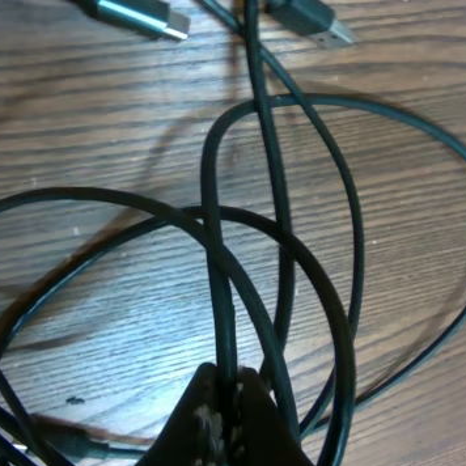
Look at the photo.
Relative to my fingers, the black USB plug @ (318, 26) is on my right.
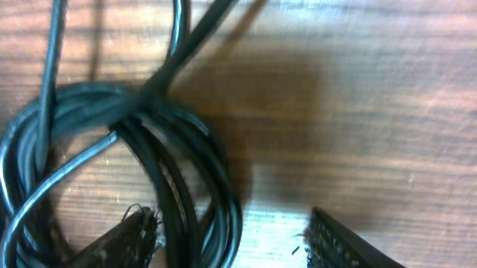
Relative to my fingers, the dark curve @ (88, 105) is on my left.
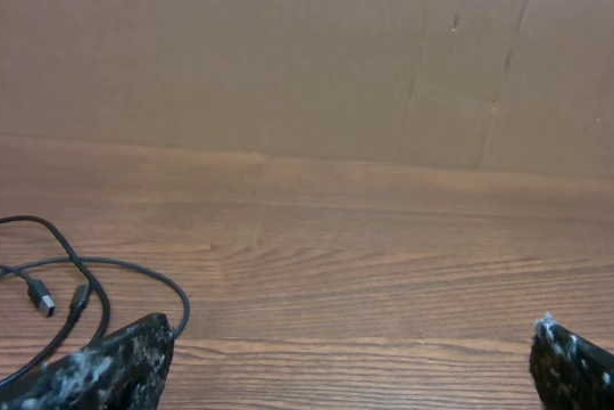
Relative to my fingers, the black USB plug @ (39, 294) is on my left.
